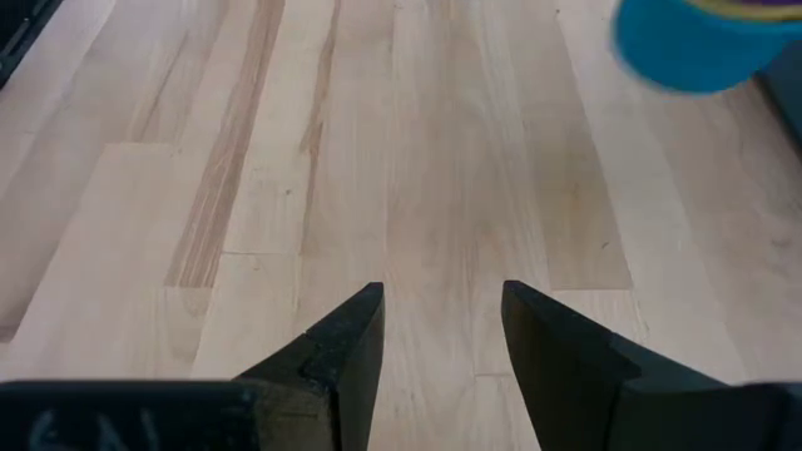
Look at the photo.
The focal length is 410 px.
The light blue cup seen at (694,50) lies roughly 7.7 in from the fingertips.
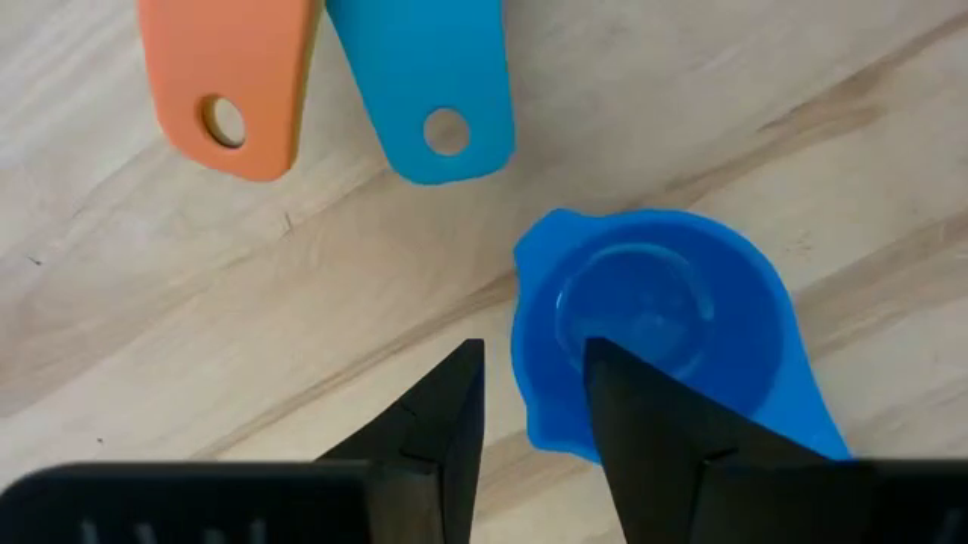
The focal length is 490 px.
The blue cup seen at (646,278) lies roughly 1.5 in from the fingertips.
